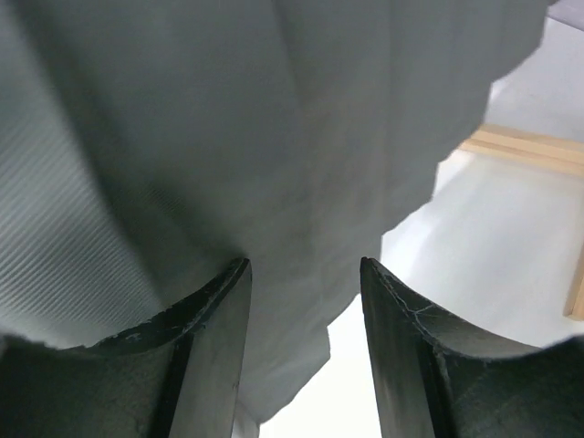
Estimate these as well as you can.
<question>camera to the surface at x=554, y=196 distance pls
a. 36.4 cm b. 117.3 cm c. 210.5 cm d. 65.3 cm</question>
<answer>a.</answer>
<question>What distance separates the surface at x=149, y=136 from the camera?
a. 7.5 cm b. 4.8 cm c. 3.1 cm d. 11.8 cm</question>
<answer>d.</answer>
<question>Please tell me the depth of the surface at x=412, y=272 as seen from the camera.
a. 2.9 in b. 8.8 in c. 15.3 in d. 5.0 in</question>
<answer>c.</answer>
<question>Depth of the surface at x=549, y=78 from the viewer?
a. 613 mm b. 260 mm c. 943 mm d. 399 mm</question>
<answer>d.</answer>
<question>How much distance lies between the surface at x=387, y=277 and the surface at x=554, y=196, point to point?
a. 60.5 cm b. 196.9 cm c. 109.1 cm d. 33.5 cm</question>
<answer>d.</answer>
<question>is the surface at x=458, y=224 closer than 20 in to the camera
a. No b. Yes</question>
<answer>b.</answer>
